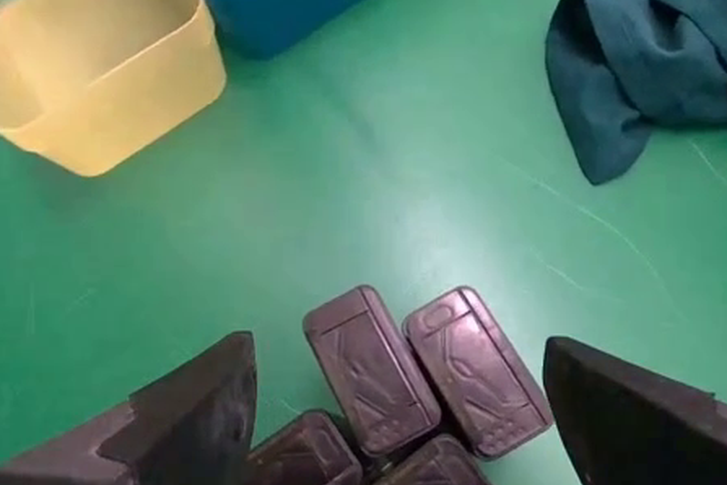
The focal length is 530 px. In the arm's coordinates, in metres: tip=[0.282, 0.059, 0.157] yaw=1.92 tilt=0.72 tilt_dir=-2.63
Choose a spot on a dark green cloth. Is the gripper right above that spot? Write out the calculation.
Dark green cloth: at (714, 48)
Spot straight below the gripper: (414, 397)
Gap right in the picture: about 0.160 m
Gap up in the picture: about 0.176 m
Picture right, in the arm's axes = (cos(yaw), sin(yaw)) = (cos(1.92), sin(1.92)) = (-0.342, 0.940)
Picture up, in the arm's axes = (-sin(yaw), cos(yaw)) = (-0.940, -0.342)
Move = gap right * picture right + gap up * picture up = 0.160 * (-0.342, 0.940) + 0.176 * (-0.940, -0.342) = (-0.220, 0.090) m
New position = tip + move = (0.282, 0.059) + (-0.220, 0.090) = (0.062, 0.149) m
Length of the move = sqrt((-0.220)^2 + 0.090^2) = 0.238 m
Lined up (within 0.02 m)? 0.238 >= 0.02, so no
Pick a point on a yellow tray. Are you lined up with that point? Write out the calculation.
Yellow tray: at (78, 96)
Spot straight below the gripper: (414, 397)
Gap right in the picture: about -0.162 m
Gap up in the picture: about 0.149 m
Picture right, in the arm's axes = (cos(yaw), sin(yaw)) = (cos(1.92), sin(1.92)) = (-0.342, 0.940)
Picture up, in the arm's axes = (-sin(yaw), cos(yaw)) = (-0.940, -0.342)
Move = gap right * picture right + gap up * picture up = -0.162 * (-0.342, 0.940) + 0.149 * (-0.940, -0.342) = (-0.085, -0.203) m
New position = tip + move = (0.282, 0.059) + (-0.085, -0.203) = (0.197, -0.144) m
Length of the move = sqrt((-0.085)^2 + (-0.203)^2) = 0.220 m
Lined up (within 0.02 m)? 0.220 >= 0.02, so no
